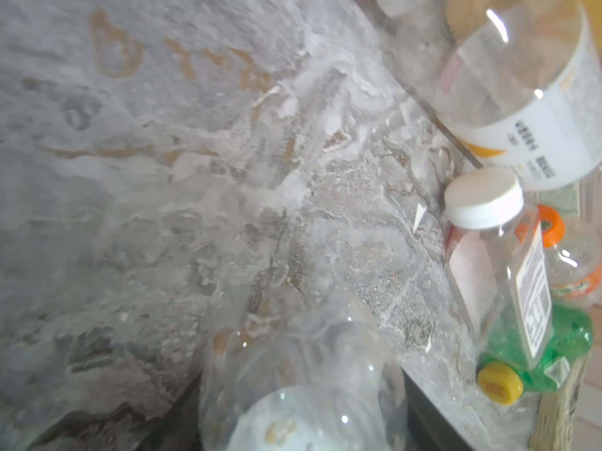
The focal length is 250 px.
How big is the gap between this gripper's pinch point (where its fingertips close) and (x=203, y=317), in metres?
0.042

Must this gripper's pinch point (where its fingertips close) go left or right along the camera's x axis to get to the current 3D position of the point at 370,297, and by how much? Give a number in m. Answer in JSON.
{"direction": "right", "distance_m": 0.040}

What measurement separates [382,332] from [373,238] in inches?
2.22

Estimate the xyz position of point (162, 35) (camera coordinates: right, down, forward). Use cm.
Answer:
(-4.4, -5.7, 8.2)

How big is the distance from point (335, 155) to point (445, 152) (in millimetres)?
102

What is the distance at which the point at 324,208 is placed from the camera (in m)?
0.123

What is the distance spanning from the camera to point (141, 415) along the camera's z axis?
8.5cm

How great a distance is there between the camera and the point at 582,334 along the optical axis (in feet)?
0.869

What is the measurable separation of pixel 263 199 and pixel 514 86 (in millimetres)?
130

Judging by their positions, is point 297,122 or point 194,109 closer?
point 194,109

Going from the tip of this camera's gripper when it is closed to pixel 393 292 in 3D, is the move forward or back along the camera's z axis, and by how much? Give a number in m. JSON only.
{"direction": "forward", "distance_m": 0.063}

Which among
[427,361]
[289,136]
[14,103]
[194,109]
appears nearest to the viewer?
[14,103]

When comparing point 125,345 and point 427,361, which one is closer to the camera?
point 125,345

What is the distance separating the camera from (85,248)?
74 millimetres

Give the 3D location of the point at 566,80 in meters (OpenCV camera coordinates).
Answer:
(0.119, -0.061, 0.115)

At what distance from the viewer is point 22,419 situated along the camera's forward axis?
6.9 cm

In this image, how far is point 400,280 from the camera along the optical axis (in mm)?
161

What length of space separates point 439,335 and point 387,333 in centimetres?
6.6

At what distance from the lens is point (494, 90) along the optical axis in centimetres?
12.9

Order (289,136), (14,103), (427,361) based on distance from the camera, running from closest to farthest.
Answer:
1. (14,103)
2. (289,136)
3. (427,361)

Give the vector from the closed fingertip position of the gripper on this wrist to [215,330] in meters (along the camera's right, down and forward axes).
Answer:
(-0.033, -0.014, 0.003)

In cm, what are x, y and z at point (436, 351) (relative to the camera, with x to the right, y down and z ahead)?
(10.4, 9.1, 19.2)

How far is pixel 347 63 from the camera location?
124 millimetres

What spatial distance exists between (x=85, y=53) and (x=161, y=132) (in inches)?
0.99

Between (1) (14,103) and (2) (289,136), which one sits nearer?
(1) (14,103)

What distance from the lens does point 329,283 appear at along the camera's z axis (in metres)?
0.128
